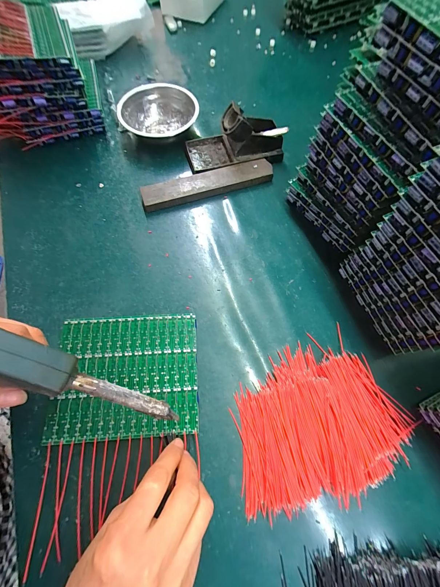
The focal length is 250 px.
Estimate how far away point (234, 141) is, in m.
0.35
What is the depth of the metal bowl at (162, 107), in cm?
41.8
